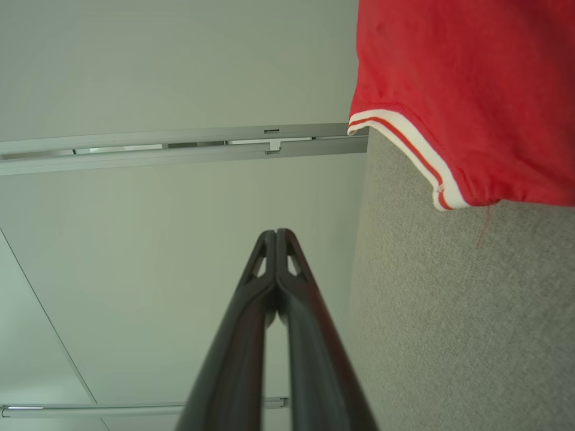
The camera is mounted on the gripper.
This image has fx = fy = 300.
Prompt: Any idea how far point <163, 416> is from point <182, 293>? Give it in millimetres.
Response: approximately 433 millimetres

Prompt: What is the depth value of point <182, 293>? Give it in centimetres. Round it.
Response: approximately 62 centimetres

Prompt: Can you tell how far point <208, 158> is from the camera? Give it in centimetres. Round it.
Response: approximately 50 centimetres

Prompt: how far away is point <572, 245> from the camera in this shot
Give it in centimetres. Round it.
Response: approximately 11 centimetres

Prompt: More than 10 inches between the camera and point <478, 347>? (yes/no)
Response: no

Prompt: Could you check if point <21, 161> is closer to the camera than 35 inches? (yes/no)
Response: yes

